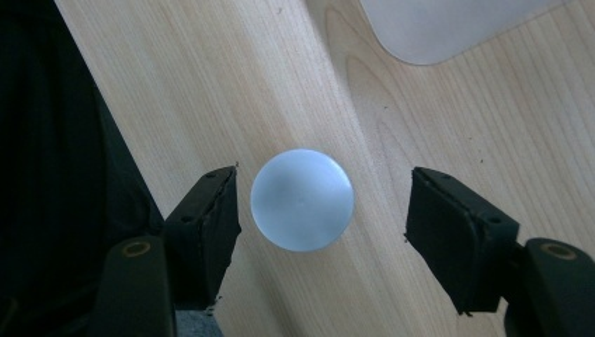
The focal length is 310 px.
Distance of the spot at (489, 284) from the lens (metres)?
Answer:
0.069
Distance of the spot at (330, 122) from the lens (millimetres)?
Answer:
169
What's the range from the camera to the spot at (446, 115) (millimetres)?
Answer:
168
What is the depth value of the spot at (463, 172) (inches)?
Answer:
6.7
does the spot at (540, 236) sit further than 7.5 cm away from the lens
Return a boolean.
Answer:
true
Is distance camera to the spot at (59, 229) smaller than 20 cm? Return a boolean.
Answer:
false
